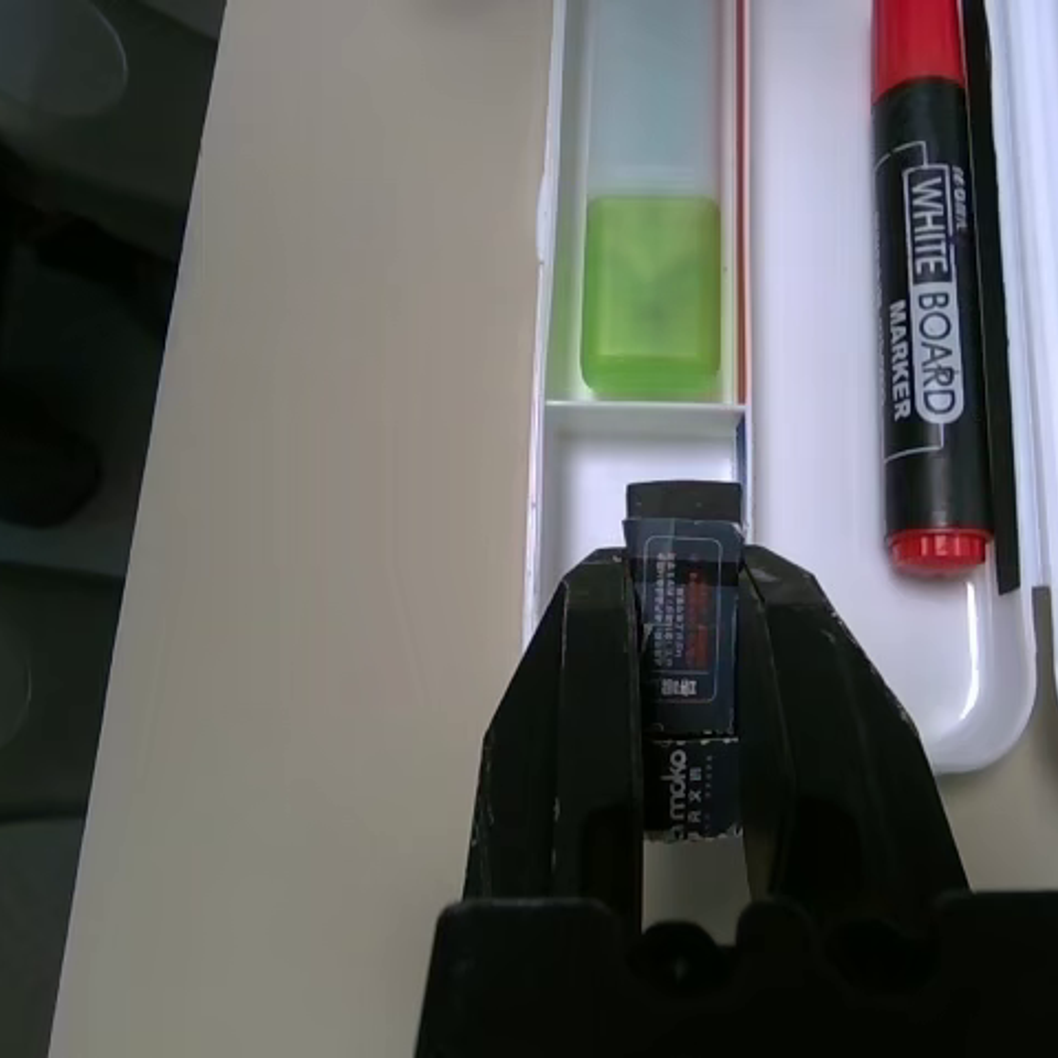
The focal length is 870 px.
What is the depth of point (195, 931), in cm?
14.9
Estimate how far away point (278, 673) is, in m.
0.157
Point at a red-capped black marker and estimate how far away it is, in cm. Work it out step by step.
Pixel: (929, 298)
Endpoints: (877, 289), (978, 285)
Size in pixels = √((978 - 877)² + (289 - 285)²) = 101 px
True size ≈ 1.8 cm
Depth = focal length · true size / size in pixels = 870 · 1.8 / 101 = 15.5 cm
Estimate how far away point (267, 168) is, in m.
0.175
